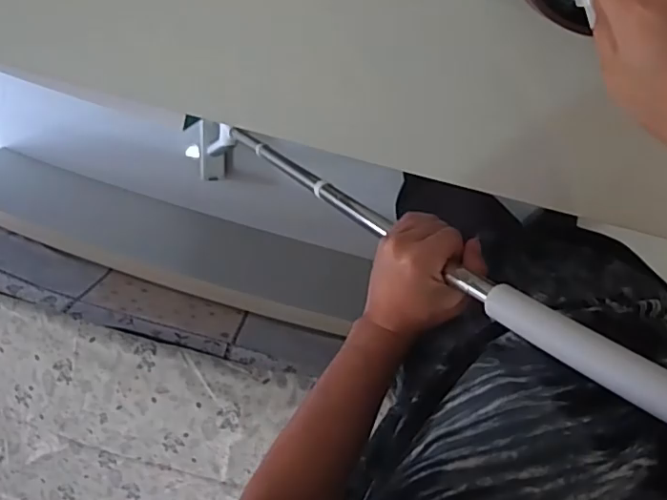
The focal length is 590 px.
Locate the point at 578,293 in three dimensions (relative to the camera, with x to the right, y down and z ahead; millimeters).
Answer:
(215, 43, 490)

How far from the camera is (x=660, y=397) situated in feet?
1.021

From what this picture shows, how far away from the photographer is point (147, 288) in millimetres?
1119

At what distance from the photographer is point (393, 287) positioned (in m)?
0.517

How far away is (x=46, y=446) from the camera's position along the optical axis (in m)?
1.003

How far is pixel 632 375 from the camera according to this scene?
33.5cm

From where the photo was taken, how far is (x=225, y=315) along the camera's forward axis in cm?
112.6

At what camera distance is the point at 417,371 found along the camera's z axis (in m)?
0.524

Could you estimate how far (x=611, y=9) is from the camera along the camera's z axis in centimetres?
27.1

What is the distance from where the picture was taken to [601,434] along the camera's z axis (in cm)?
30.6

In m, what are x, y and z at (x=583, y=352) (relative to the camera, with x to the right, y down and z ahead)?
(0.169, 0.076, 0.376)
